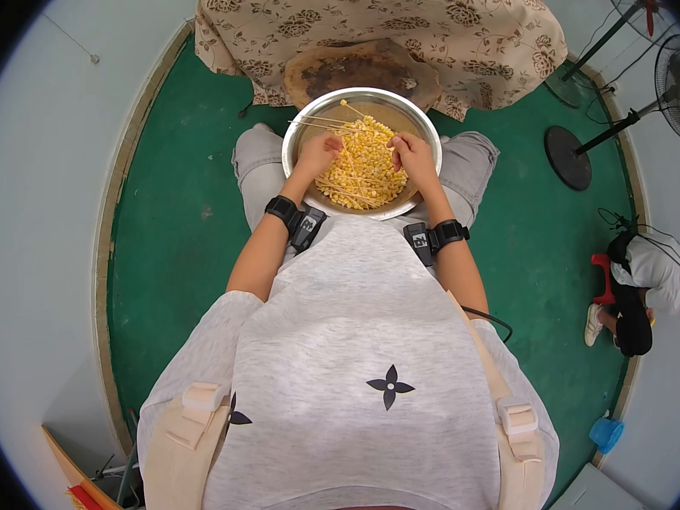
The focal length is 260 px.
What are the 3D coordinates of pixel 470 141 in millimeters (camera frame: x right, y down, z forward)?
(295, -264, 508)

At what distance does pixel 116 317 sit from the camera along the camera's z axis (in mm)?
1007

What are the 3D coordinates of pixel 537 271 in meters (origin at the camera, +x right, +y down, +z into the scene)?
(0.915, 0.073, 0.959)

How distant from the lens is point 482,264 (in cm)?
98.0

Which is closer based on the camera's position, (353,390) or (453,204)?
(353,390)

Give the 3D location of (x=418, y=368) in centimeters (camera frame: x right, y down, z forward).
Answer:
(6.4, 9.3, 19.4)

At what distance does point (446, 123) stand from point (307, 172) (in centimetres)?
98.6

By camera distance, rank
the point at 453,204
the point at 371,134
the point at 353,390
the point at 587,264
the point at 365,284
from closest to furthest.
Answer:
the point at 353,390, the point at 365,284, the point at 453,204, the point at 371,134, the point at 587,264

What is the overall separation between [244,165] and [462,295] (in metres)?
0.51

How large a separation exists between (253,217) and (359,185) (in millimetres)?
221

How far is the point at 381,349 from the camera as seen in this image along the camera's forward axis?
0.21 m

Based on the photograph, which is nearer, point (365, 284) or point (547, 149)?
point (365, 284)

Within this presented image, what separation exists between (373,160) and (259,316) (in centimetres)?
40.4

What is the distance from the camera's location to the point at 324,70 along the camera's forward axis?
691 millimetres

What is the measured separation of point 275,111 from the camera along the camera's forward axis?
1.07m

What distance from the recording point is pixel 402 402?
172mm

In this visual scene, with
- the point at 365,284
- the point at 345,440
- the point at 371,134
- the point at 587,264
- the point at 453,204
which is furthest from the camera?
the point at 587,264

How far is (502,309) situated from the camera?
95.1 centimetres

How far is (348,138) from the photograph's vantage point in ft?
1.78

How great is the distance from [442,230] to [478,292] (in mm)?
108

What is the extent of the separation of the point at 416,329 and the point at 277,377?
4.90 inches

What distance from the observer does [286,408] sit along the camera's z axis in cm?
16.2

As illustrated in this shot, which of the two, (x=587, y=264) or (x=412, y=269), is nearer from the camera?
(x=412, y=269)
